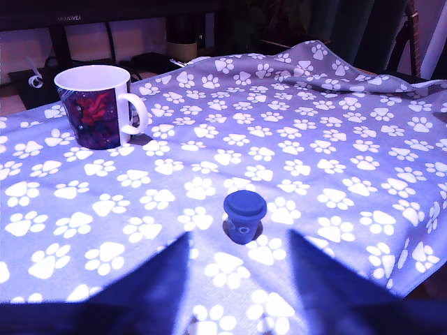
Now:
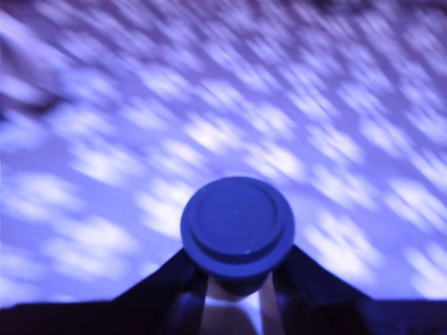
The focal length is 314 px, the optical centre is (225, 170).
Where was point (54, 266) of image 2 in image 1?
[144, 206]
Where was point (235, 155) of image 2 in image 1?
[238, 169]
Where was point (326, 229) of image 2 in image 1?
[279, 205]
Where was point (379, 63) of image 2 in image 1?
[343, 126]
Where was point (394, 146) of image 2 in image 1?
[334, 172]
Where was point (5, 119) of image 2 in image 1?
[119, 144]
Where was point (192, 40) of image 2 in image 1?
[224, 108]
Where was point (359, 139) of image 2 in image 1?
[313, 167]
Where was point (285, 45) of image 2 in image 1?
[283, 113]
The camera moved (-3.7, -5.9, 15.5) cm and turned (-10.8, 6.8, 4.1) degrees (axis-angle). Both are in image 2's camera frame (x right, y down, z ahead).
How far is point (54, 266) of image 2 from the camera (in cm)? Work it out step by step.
Match in image 1: (144, 206)
Lens distortion: small
Corrected for the turn = (144, 206) rotated by (10.8, -6.8, -4.1) degrees = (104, 154)
Shift in y = 154 - 266 = -112 px
Pixels from centre = 154 - 170 = -16 px
Depth = (focal length * move down - pixels from centre * move ahead) / shift = (314 * (-5.9) - (-16) * 15.5) / (-112) = (-1852.6 - (-248)) / (-112) = -1604.6 / (-112) = 14.3 cm
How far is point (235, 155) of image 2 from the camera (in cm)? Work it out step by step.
Match in image 1: (238, 169)
Lens distortion: small
Corrected for the turn = (238, 169) rotated by (10.8, -6.8, -4.1) degrees = (198, 109)
Shift in y = 109 - 155 = -46 px
Pixels from centre = 109 - 170 = -61 px
Depth = (focal length * move down - pixels from centre * move ahead) / shift = (314 * (-5.9) - (-61) * 15.5) / (-46) = (-1852.6 - (-945.5)) / (-46) = -907.1 / (-46) = 19.7 cm
